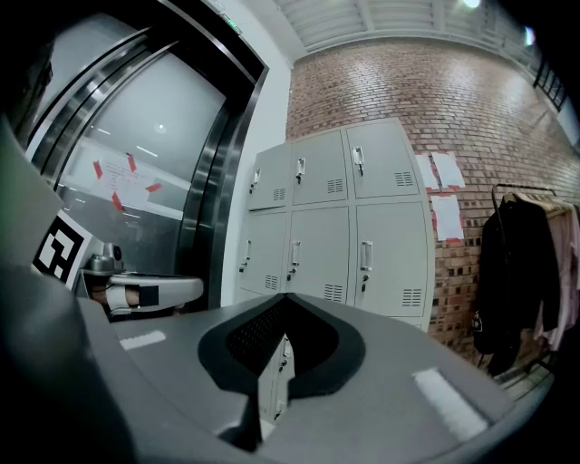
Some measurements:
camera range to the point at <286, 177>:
72.7 cm
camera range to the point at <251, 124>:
90.7 cm
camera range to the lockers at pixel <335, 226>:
54.9 cm
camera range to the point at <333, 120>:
114.6 cm
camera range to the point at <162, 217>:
59.6 cm
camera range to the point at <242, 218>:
83.2 cm
